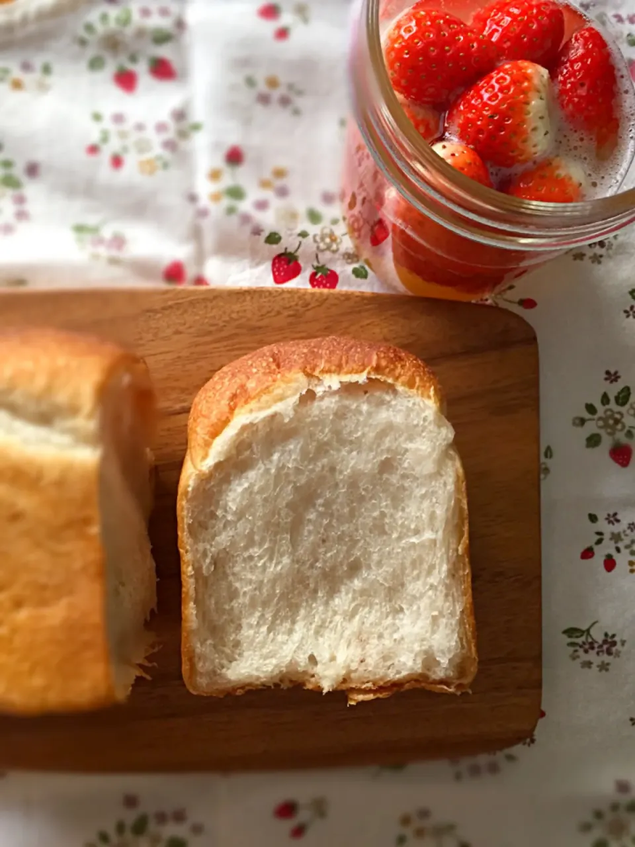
Camera-wise, the point at (69, 693) or the point at (253, 131), which is closer?
Answer:
point at (69, 693)
Where along the depth axis is the red strawberry seen at (589, 87), counting from the camera? (in centimeters) Roughly is fine. Number only.
Answer:
33
How far does the camera sit from the sliced loaf of white bread seen at (325, 526)? (in centimeters) Roughly is fine. Number only.
Answer:
34
From this vantage point, how far off is the point at (432, 581)? (in centimeters) Roughly is fine. Number only.
Answer:
34
camera to the point at (351, 417) distance pls
(in centimeters) Roughly is fine. Number only.
Answer:
34
Distance of the red strawberry seen at (589, 87) relative to the sliced loaf of white bread seen at (325, 526)? (in centimeters) Roughly is fine. Number only.
Answer:
14
